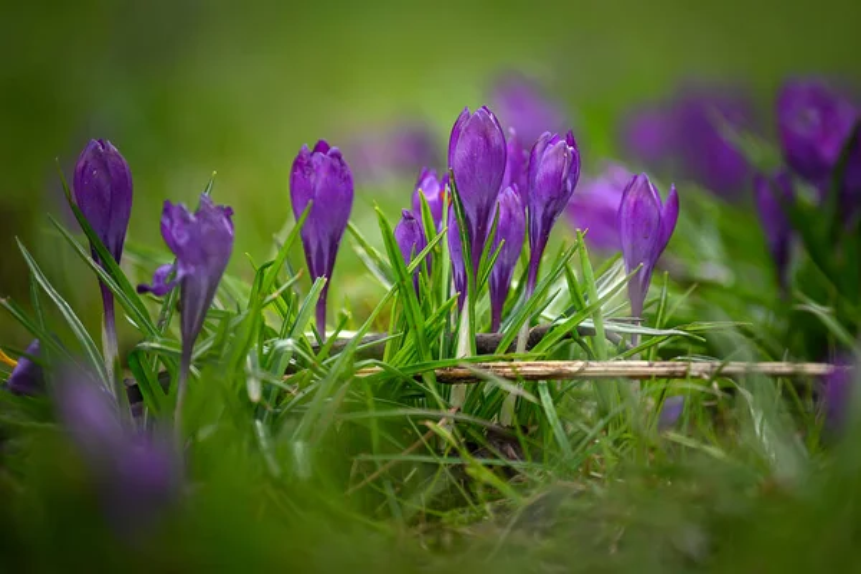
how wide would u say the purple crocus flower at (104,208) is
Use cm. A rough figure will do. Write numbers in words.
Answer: Two centimetres
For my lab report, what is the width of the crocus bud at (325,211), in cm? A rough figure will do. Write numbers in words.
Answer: Three centimetres
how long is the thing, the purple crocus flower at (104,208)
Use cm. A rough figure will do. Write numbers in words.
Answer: Ten centimetres
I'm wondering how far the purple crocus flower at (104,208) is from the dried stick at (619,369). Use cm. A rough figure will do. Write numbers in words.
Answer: Twenty-three centimetres
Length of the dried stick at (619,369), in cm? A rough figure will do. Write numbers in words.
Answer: Twenty-one centimetres
